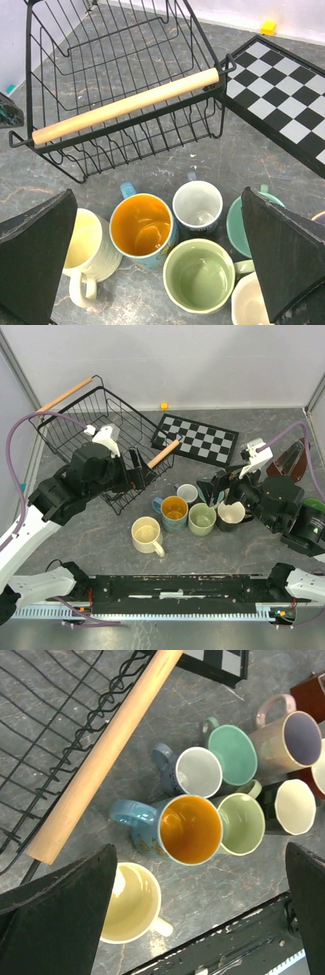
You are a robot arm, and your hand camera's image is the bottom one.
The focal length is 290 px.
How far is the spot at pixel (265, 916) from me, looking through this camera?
50.7 centimetres.

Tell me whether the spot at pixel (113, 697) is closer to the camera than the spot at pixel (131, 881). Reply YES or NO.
NO.

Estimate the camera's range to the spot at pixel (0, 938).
6.9 centimetres.

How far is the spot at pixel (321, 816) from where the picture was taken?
58.1 centimetres.

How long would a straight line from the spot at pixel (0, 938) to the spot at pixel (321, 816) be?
63.3 centimetres.

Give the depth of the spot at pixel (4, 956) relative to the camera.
7.0 centimetres.

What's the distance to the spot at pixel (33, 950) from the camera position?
8.1 centimetres.

